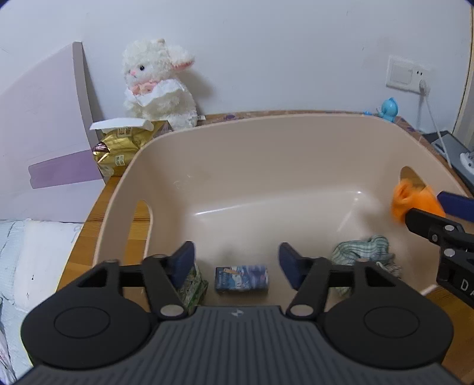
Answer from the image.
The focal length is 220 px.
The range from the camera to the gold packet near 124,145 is 0.352 m.
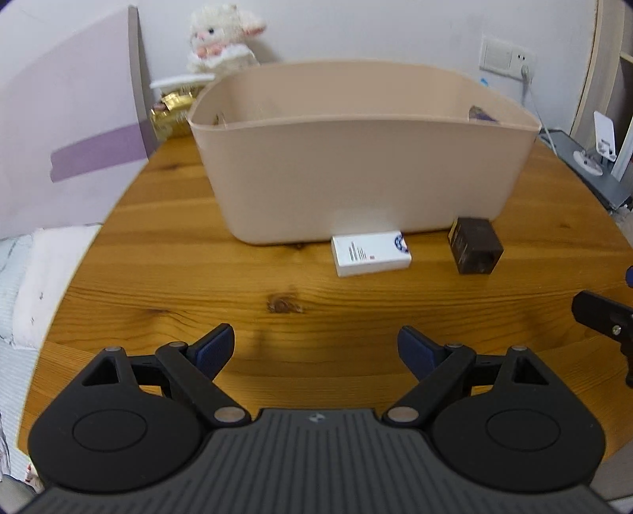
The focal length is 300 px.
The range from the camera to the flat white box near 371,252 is 0.228 m.
